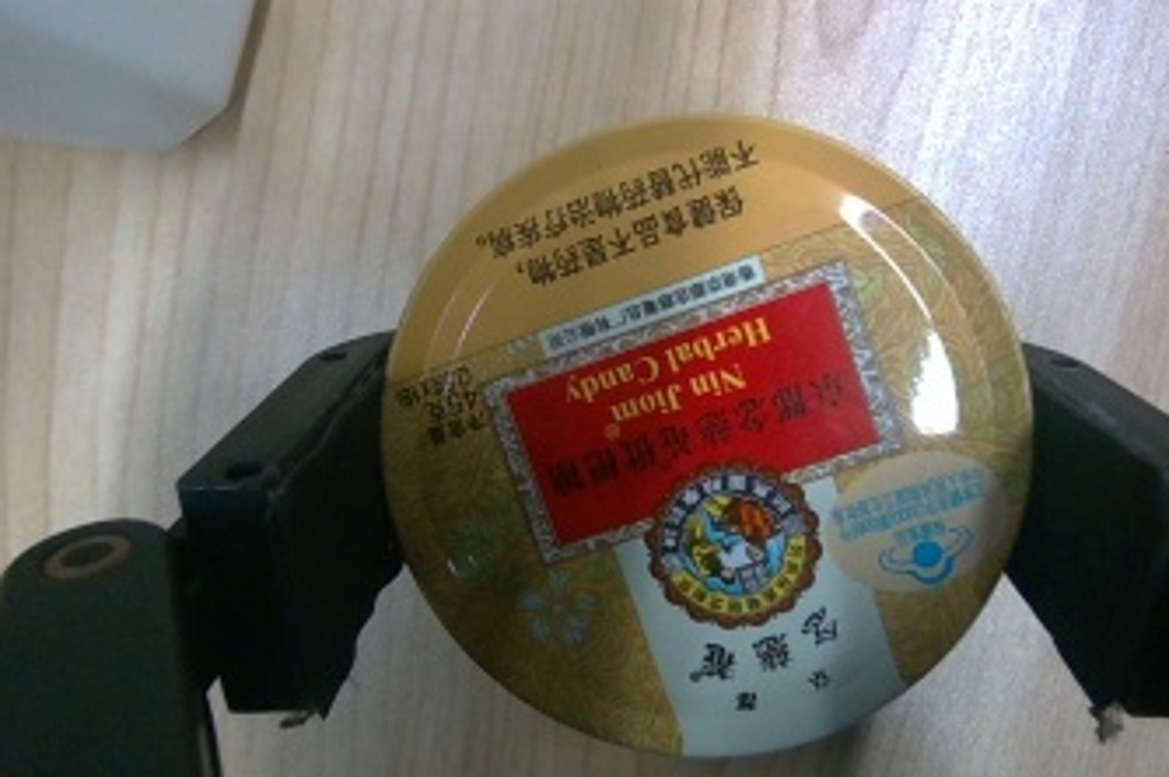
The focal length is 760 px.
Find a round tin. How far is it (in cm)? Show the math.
Pixel: (705, 404)
Edge pixels: (386, 435), (1027, 435)
Size in pixels = 1027 − 386 = 641 px
Physical size ≈ 6.5 cm
Depth = focal length × physical size / size in pixels = 760 × 6.5 / 641 = 7.7 cm
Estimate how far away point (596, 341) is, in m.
0.075
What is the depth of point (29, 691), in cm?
5.0
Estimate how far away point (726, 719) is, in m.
0.078
